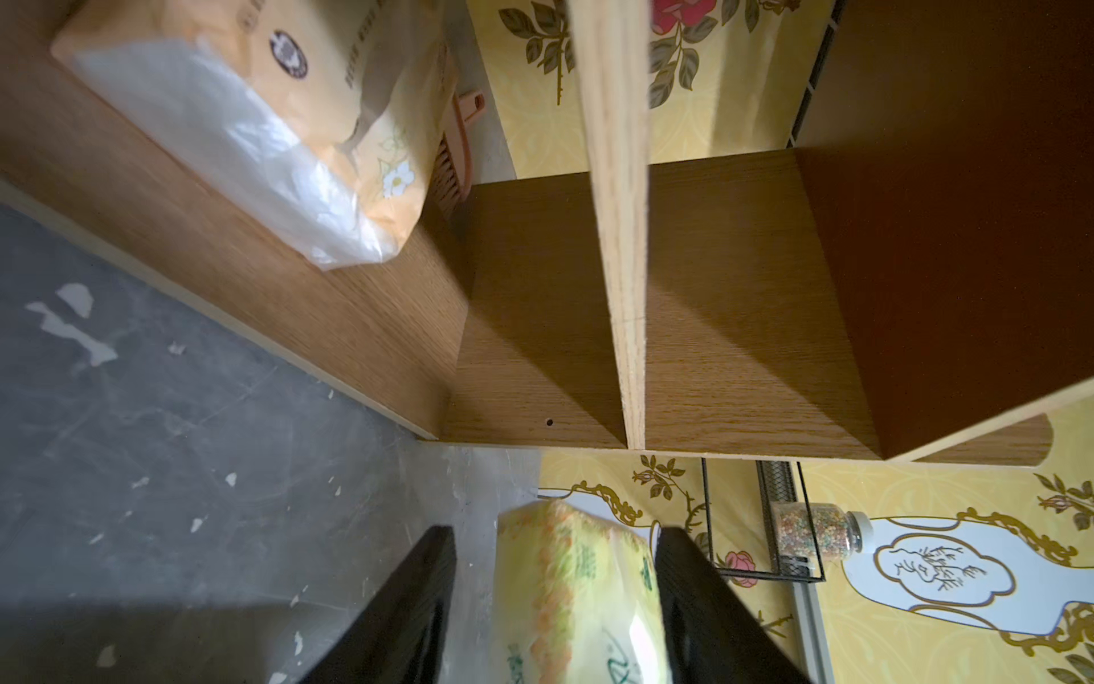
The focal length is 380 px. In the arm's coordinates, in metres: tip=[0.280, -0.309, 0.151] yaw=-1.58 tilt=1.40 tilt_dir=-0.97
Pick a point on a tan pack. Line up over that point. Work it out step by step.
Tan pack: pixel (294, 98)
Spot straight below the gripper: (114, 510)
Error right in the image ≈ -0.013 m (measured parallel to the ground, though from here the point appears right of the landing spot)
Error up in the image ≈ 0.118 m
Image right, in the arm's axes = (cos(yaw), sin(yaw)) = (cos(-1.58), sin(-1.58)) = (-0.009, -1.000)
Image up, in the arm's axes = (-sin(yaw), cos(yaw)) = (1.000, -0.009)
Move = error right × image right + error up × image up = -0.013 × (-0.009, -1.000) + 0.118 × (1.000, -0.009) = (0.118, 0.012) m
Goal = tip + move = (0.280, -0.309) + (0.118, 0.012) = (0.398, -0.297) m
Length of the move = √(0.118² + 0.012²) = 0.119 m
Lined up before moving (within 0.02 m)? 0.119 ≥ 0.02, so no
